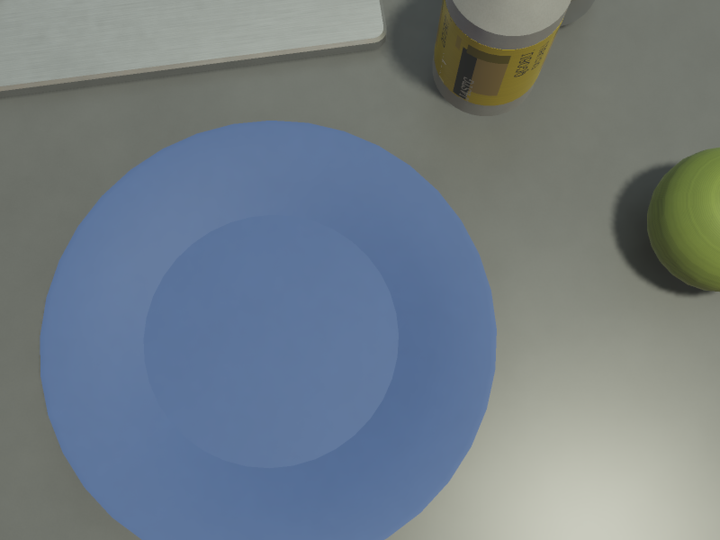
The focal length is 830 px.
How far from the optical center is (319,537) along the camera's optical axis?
0.429 meters

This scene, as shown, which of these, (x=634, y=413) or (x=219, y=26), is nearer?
(x=634, y=413)

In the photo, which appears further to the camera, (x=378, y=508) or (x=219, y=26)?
(x=219, y=26)

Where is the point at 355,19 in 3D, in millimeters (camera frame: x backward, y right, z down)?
(-502, -2, -151)

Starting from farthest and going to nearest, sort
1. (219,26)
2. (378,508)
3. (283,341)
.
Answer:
(219,26) > (283,341) > (378,508)

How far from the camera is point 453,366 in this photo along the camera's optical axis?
452 millimetres

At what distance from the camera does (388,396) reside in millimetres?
457

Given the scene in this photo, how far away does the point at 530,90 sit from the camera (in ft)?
1.625

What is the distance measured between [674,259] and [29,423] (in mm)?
359

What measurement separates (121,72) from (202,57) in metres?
0.048

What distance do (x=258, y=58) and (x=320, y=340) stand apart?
17.4 cm

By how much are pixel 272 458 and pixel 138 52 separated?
0.824 feet

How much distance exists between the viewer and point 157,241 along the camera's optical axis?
18.66 inches

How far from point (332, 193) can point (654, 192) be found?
0.178m

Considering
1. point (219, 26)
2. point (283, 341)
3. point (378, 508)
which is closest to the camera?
point (378, 508)

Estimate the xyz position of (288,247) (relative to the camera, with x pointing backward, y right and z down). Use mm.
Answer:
(-477, -41, -13)

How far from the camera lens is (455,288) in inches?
18.13

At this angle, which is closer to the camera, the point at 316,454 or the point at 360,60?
the point at 316,454

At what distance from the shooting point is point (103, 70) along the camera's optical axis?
495mm

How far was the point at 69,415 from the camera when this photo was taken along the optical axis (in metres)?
0.444

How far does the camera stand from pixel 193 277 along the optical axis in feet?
1.553

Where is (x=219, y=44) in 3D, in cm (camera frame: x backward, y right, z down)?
(-49.8, -8.4, -13.5)

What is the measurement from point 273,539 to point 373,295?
0.141m
